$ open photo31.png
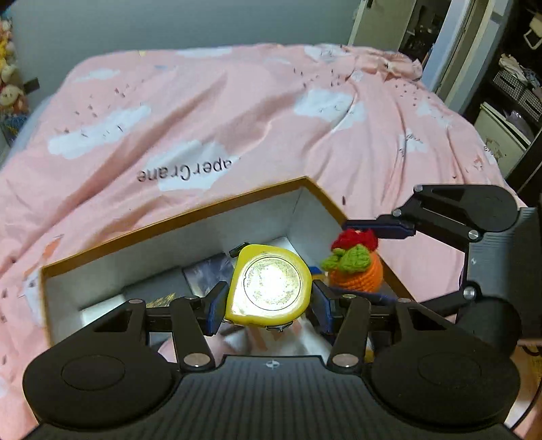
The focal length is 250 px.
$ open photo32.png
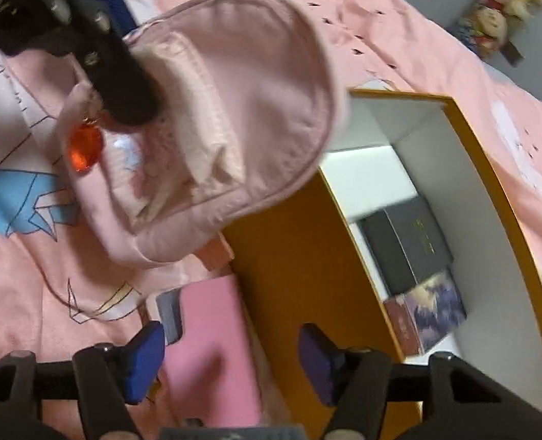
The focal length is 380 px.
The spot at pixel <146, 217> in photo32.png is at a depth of 15 centimeters.
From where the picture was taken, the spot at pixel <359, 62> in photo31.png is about 78 centimeters away.
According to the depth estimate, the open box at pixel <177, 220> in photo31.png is 22 centimeters from the camera.
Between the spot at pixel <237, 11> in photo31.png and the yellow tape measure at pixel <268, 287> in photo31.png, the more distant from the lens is the spot at pixel <237, 11> in photo31.png.
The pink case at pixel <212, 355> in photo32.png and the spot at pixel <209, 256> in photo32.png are 7 centimeters apart.
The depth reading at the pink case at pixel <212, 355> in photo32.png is 21 centimeters.
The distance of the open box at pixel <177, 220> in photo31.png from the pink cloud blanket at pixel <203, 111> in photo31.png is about 26 centimeters.
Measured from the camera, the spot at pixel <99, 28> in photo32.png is 9 centimeters away.
